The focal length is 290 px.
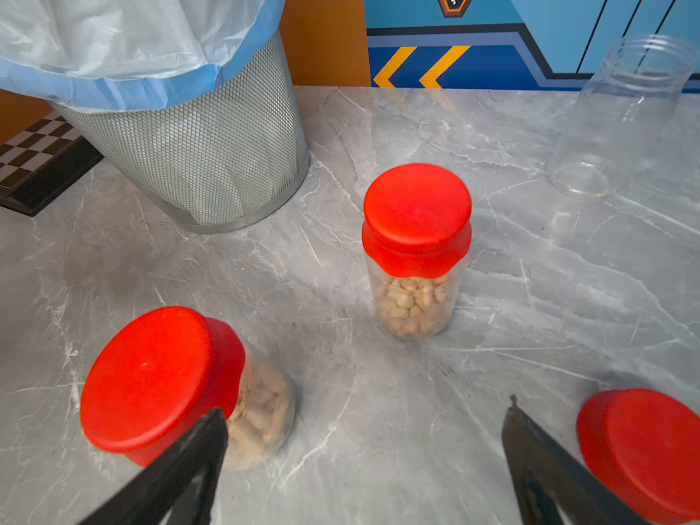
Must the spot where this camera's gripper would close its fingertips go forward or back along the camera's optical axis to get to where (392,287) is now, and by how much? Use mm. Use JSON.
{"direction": "forward", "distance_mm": 106}

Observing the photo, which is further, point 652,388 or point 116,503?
point 652,388

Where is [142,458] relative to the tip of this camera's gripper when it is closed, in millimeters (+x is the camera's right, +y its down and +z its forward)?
(-100, 35, 46)

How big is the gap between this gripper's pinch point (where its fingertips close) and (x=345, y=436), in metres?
0.160

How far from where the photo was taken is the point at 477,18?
418mm

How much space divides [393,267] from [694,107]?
502 mm

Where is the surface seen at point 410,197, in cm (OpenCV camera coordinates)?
(3.7, -3.8, 17.7)

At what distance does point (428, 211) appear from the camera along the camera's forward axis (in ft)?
0.553

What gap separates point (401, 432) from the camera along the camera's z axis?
230mm

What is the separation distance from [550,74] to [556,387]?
0.452 metres

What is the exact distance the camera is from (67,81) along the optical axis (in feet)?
0.712

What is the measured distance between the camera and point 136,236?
0.407 metres

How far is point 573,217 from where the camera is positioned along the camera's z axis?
0.305 m

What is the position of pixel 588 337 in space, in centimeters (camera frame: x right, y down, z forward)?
(20.3, 5.9, 24.0)

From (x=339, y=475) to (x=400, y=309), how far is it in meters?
0.123

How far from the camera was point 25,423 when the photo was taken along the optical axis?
0.291m

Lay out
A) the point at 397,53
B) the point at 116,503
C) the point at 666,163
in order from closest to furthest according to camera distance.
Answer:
the point at 116,503 → the point at 666,163 → the point at 397,53

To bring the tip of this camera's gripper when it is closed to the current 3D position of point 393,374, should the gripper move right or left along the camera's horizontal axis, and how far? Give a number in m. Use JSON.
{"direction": "right", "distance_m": 0.032}

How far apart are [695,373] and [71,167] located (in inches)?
31.66

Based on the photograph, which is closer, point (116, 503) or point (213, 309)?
point (116, 503)

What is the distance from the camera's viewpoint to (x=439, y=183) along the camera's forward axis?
178mm

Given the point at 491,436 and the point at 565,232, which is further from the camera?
the point at 565,232

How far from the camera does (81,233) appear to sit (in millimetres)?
427

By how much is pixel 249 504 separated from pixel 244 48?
337mm

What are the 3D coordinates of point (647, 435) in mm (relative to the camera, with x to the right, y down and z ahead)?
(188, 102, 178)

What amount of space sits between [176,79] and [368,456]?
307mm

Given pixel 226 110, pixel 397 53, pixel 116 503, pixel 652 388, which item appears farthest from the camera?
pixel 397 53
